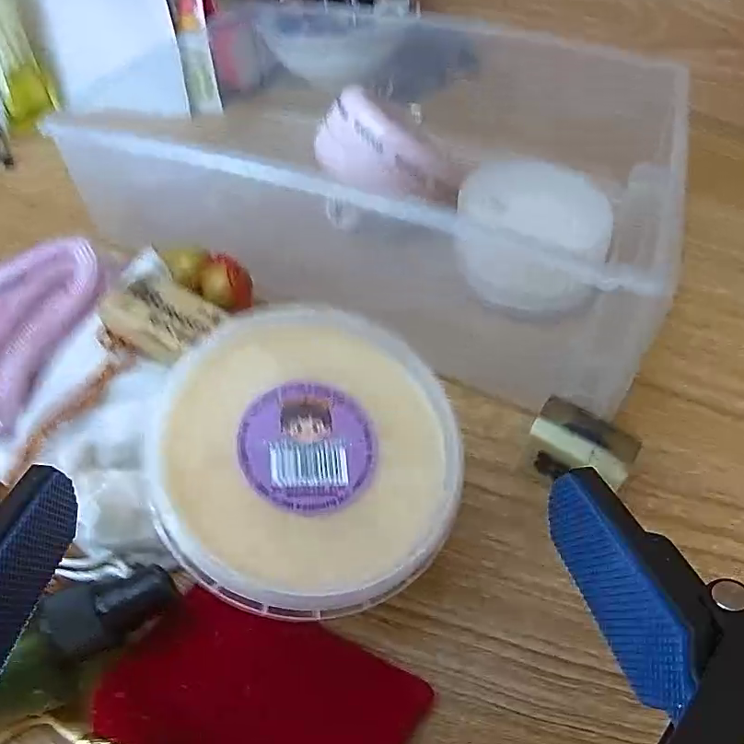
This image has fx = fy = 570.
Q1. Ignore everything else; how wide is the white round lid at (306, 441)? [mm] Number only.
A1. 66

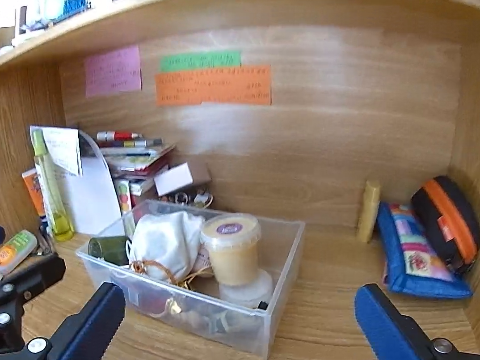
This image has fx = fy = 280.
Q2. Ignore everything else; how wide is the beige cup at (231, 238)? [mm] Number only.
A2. 53

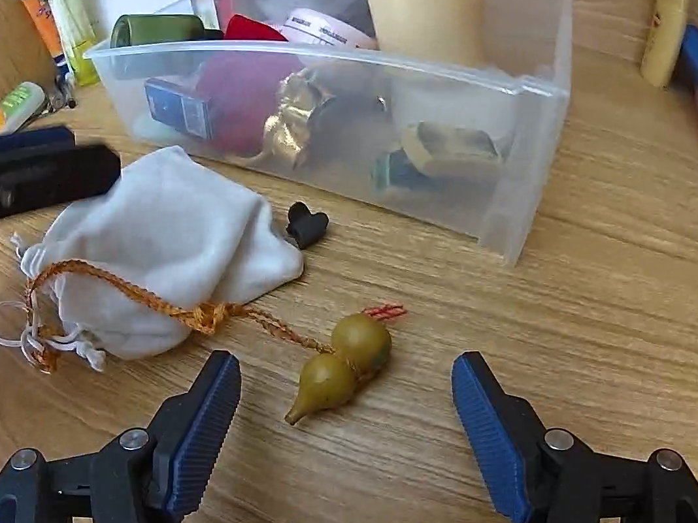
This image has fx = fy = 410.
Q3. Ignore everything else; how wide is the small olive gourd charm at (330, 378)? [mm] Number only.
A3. 16

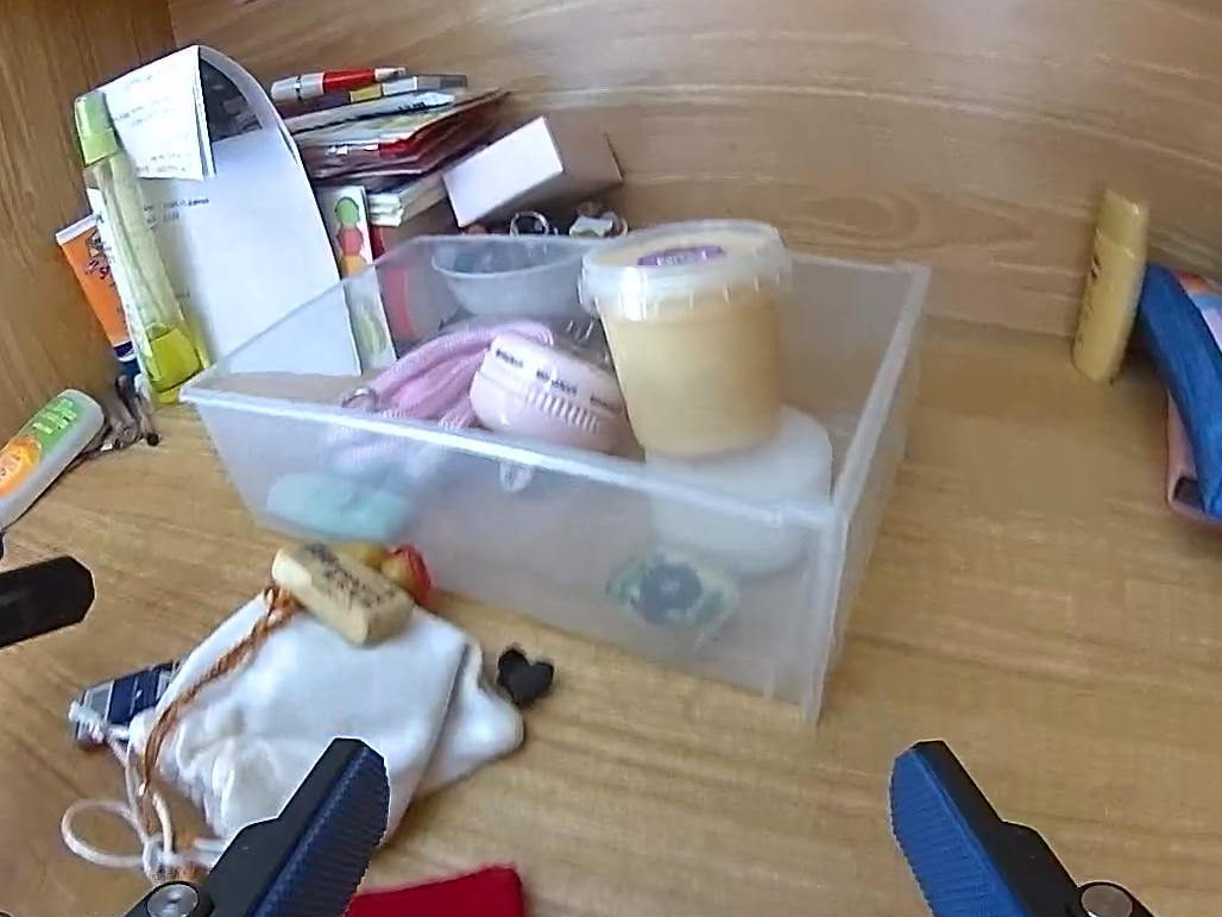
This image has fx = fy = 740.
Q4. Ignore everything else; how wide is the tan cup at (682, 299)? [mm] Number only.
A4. 53

